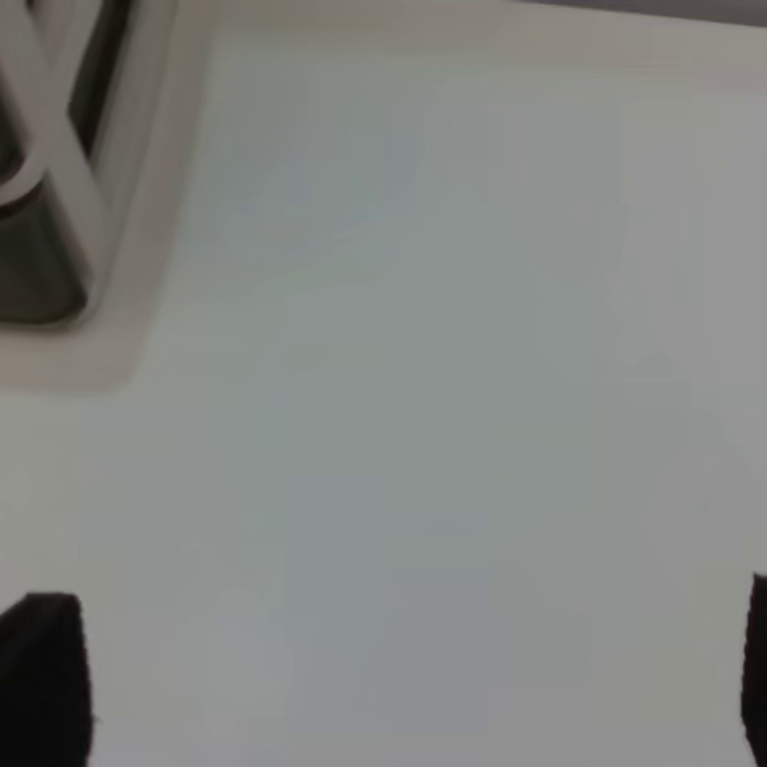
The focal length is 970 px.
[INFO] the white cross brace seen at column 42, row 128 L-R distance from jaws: Left by 113 millimeters
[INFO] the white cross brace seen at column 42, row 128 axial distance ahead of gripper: 248 millimeters
